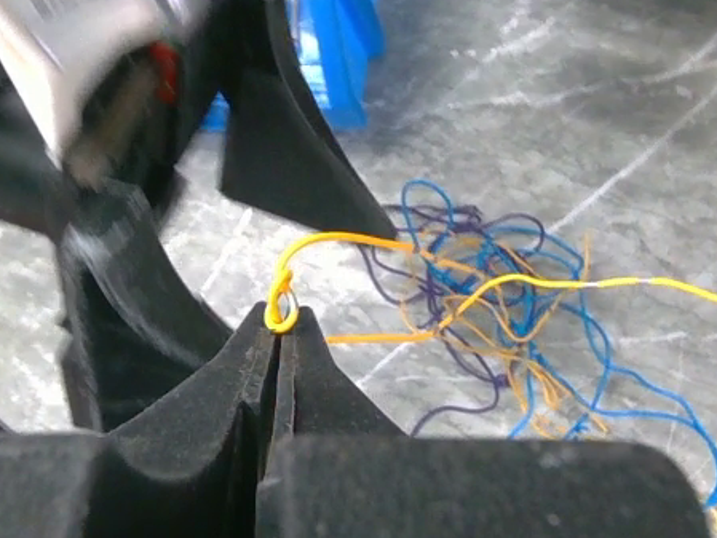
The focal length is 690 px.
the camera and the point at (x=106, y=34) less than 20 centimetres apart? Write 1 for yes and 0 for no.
1
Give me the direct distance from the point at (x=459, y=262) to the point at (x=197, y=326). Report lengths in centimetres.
24.4 centimetres
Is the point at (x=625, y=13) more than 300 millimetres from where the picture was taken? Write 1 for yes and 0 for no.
1
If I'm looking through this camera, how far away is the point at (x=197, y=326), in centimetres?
18.5 centimetres
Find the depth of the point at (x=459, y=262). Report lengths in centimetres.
40.6 centimetres
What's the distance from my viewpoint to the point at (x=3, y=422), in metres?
0.471 metres
